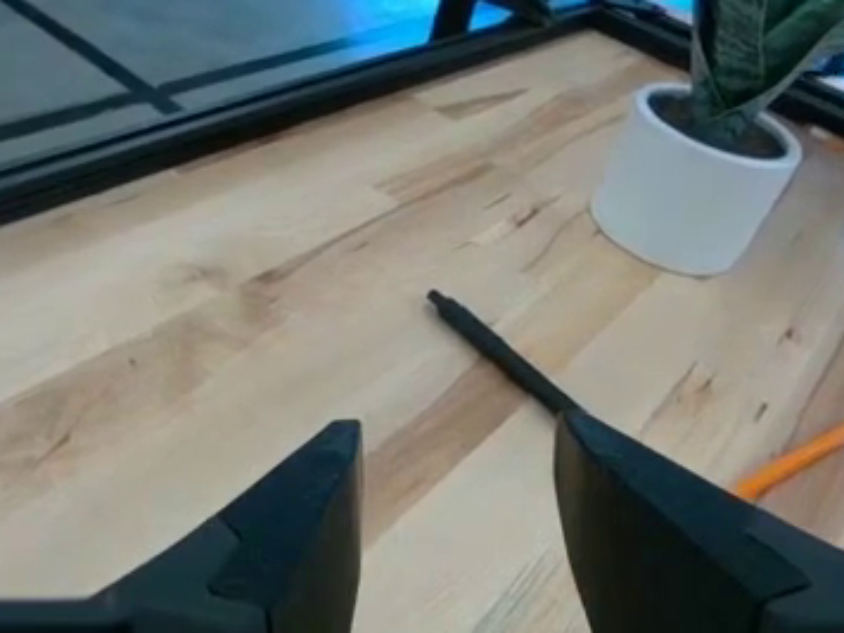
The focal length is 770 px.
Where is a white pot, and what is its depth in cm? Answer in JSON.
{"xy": [686, 197], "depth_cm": 41.7}
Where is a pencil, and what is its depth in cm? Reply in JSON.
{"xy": [833, 439], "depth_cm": 35.6}
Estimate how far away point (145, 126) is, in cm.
42.1
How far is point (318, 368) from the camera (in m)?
0.330
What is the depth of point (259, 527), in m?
0.072
